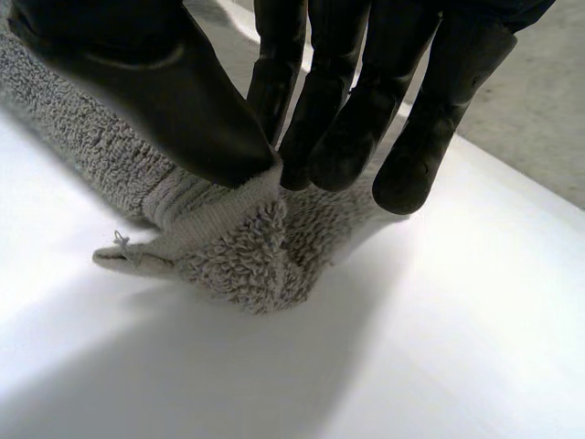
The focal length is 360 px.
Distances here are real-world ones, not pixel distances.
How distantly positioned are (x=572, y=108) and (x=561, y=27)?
112mm

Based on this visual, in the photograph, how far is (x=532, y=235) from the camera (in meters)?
0.404

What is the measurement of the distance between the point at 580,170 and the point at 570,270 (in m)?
0.238

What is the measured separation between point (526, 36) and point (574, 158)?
0.193 metres

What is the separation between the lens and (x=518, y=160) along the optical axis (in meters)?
0.568

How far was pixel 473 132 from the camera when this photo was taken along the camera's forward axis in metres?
0.593

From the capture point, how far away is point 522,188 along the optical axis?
50.0 centimetres

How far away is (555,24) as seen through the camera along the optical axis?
0.499m

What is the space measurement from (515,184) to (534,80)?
165mm

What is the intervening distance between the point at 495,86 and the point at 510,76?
0.074 ft

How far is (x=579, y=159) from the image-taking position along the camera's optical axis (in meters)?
0.526

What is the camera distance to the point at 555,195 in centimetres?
53.0

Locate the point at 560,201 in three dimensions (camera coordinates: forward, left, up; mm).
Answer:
(517, -394, 22)

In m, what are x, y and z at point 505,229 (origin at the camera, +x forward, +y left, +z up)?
(0.390, -0.236, -0.014)

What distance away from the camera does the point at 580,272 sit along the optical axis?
1.250ft

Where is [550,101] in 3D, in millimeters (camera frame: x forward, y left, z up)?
(526, -386, 169)

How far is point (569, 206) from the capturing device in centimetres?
51.4
